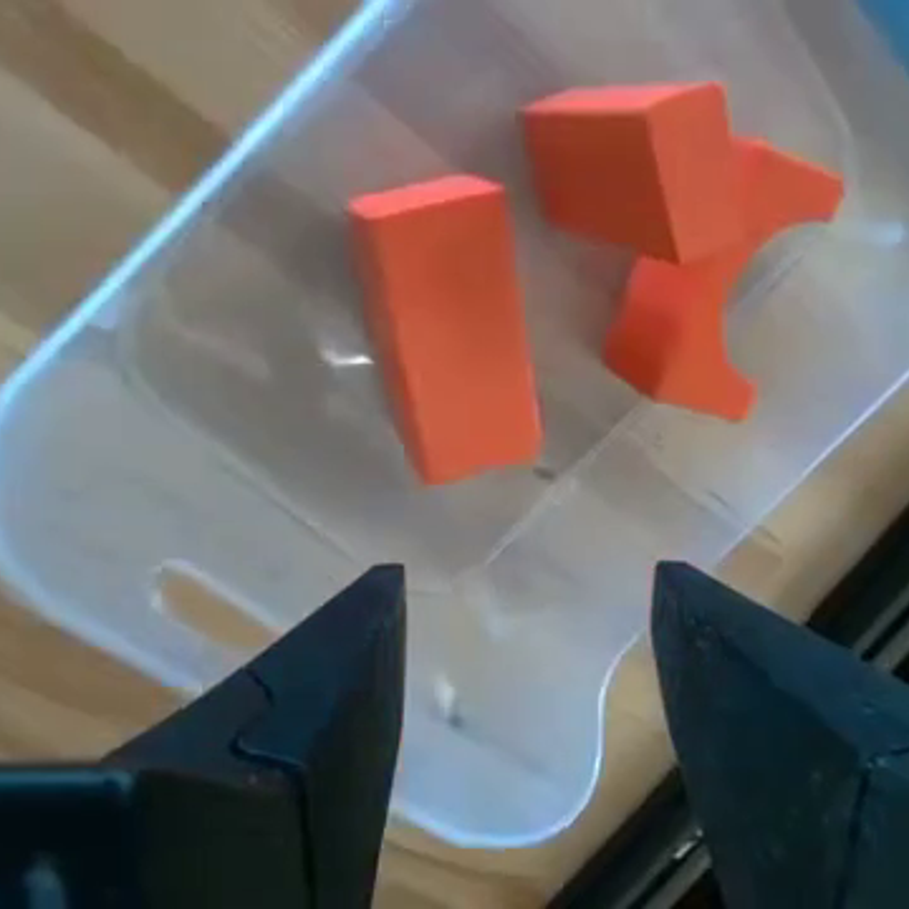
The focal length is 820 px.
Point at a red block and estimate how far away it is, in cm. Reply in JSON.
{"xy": [435, 256], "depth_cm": 16.8}
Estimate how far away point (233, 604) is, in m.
0.23
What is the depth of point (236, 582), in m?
0.22
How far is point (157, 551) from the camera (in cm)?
21.4
